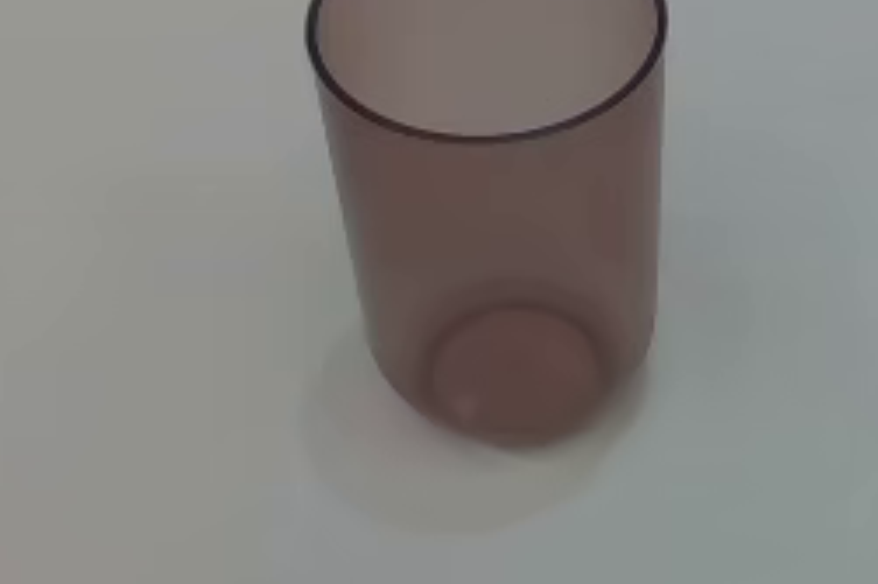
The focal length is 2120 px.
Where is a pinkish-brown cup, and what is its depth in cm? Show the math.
Location: (491, 173)
Edges: (334, 176), (659, 176)
Size in pixels = 659 - 334 = 325 px
Actual size: about 6.6 cm
Depth = focal length * actual size / size in pixels = 2120 * 6.6 / 325 = 43.1 cm
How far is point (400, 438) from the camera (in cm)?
47.7
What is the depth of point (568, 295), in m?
0.44
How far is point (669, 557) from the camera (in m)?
0.46
